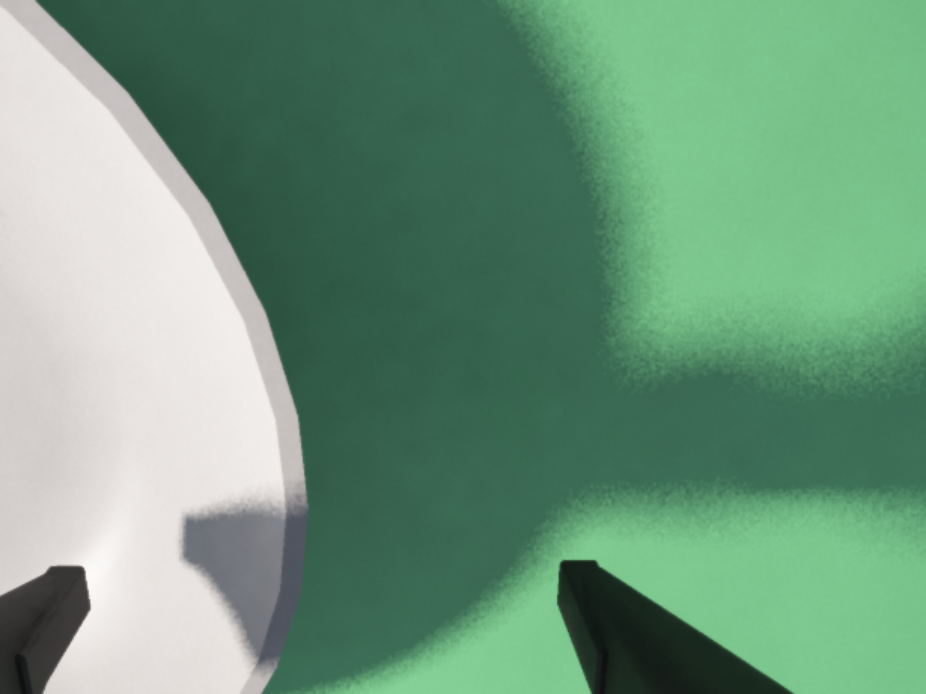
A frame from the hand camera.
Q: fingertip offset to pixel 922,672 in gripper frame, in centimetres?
Move 12.3 cm to the right, 3.9 cm down and 2.8 cm forward.

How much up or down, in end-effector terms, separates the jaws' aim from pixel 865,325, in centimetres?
Shift 3.8 cm up to line up.

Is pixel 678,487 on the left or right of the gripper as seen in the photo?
Right, that's it.

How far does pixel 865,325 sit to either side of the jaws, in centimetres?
9.2 cm to the right to line up with pixel 865,325.

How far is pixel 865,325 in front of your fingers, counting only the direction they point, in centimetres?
Pixel 865,325: 2.1 cm.

